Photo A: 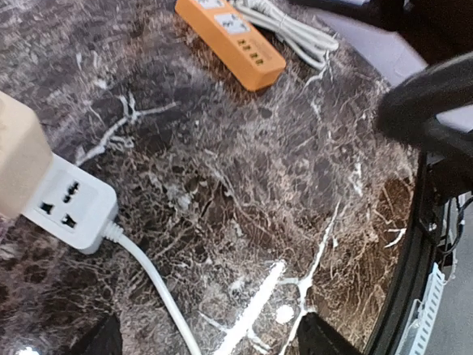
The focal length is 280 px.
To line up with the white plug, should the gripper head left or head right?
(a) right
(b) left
b

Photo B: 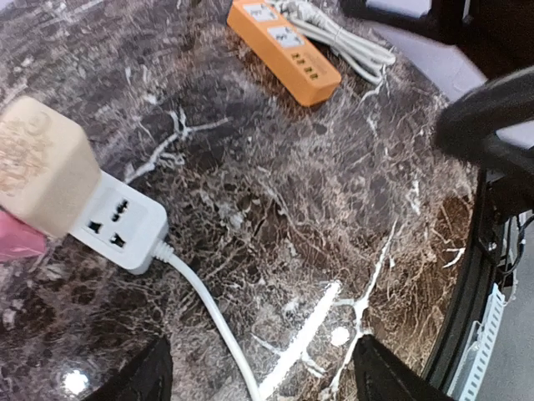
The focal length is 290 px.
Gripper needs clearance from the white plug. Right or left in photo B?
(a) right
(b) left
a

